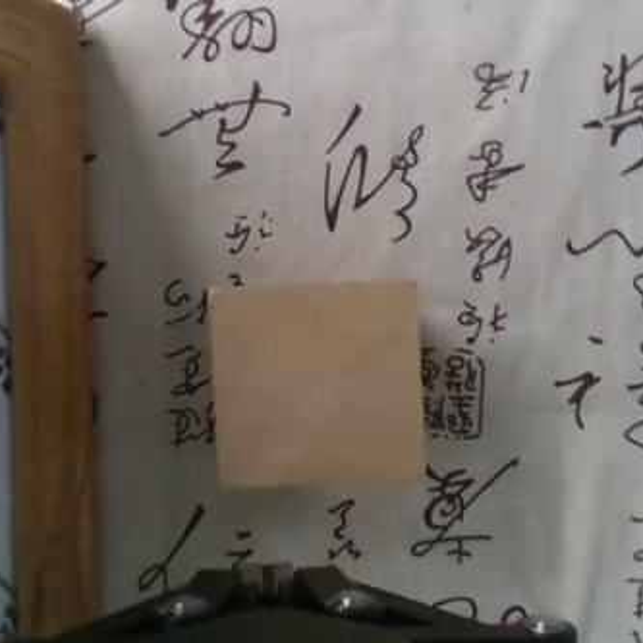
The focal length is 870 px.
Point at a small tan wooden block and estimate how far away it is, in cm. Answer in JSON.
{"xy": [319, 406], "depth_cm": 26.3}
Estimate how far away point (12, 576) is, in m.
0.291
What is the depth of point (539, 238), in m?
0.315
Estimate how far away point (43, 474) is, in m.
0.294
